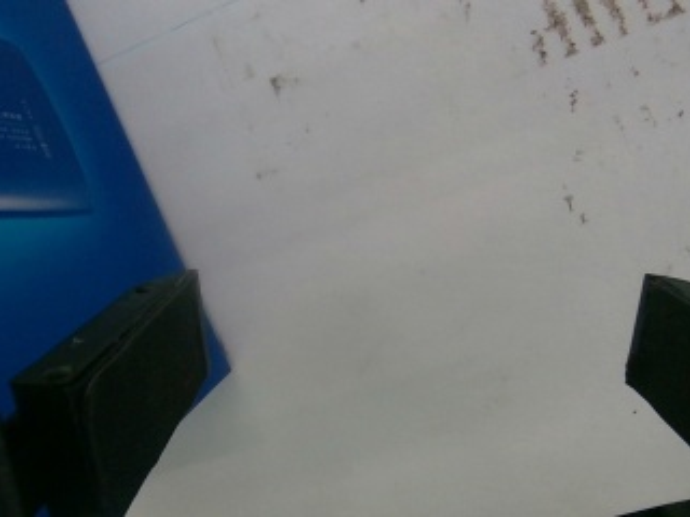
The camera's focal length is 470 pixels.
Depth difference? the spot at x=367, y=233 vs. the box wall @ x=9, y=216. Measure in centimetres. 7.1
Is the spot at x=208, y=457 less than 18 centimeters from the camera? no
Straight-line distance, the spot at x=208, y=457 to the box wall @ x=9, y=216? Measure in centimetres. 16.6
